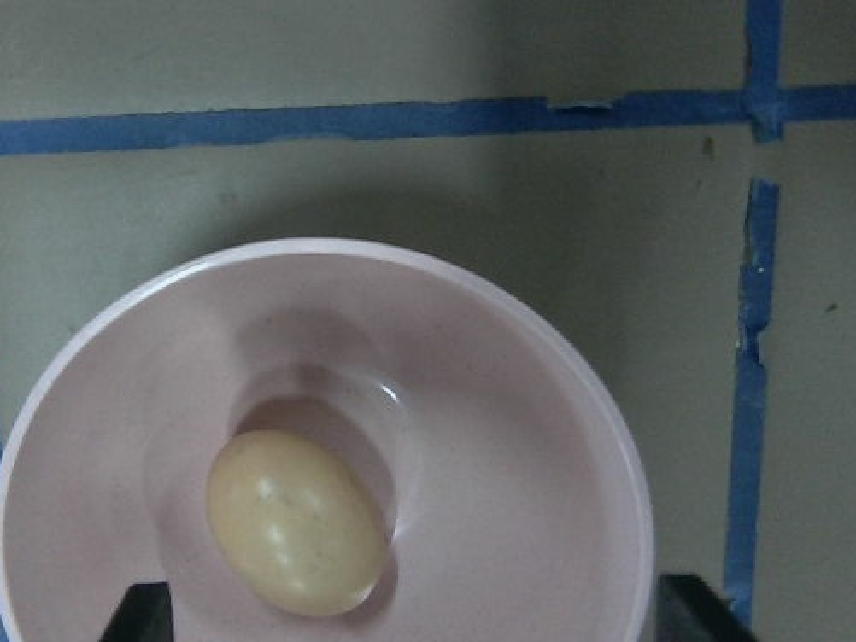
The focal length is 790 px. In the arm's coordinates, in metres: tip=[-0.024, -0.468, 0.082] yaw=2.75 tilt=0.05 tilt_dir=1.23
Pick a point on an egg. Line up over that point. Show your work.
Egg: pixel (294, 519)
Where the gripper would land: (388, 461)
Gap right in the picture ~ -0.027 m
Gap up in the picture ~ -0.006 m
Picture right, in the arm's axes = (cos(yaw), sin(yaw)) = (cos(2.75), sin(2.75)) = (-0.924, 0.382)
Picture up, in the arm's axes = (-sin(yaw), cos(yaw)) = (-0.382, -0.924)
Move = gap right * picture right + gap up * picture up = -0.027 * (-0.924, 0.382) + (-0.006) * (-0.382, -0.924) = (0.027, -0.005) m
Goal = tip + move = (-0.024, -0.468) + (0.027, -0.005) = (0.003, -0.473) m
Length of the move = sqrt(0.027**2 + (-0.005)**2) = 0.027 m
Lined up before moving (within 0.02 m)? 0.027 >= 0.02, so no
